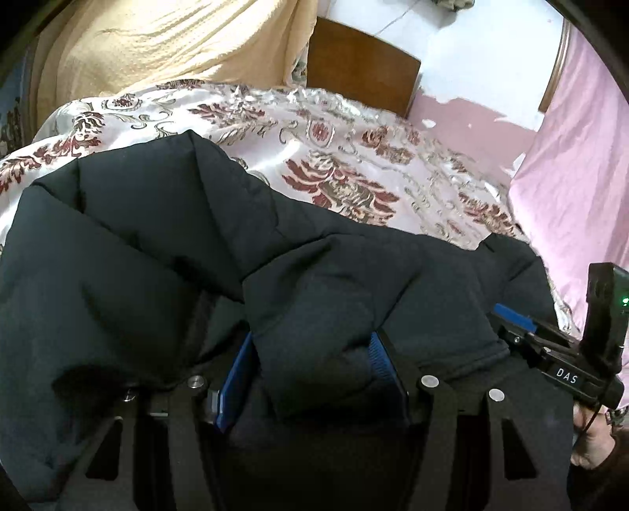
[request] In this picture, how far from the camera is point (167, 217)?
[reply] From the viewpoint of this photo, point (167, 217) is 9.0 cm away.
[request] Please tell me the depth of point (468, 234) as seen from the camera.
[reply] In camera coordinates, point (468, 234) has a depth of 33.4 cm.
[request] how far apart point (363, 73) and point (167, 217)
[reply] The segment joining point (363, 73) and point (167, 217) has a length of 148.7 cm.
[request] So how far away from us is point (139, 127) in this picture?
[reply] From the lens, point (139, 127) is about 21.3 cm away.
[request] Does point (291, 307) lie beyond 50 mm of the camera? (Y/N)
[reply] Y.
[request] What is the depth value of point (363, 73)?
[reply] Along the camera's viewing axis, point (363, 73) is 100.2 cm out.
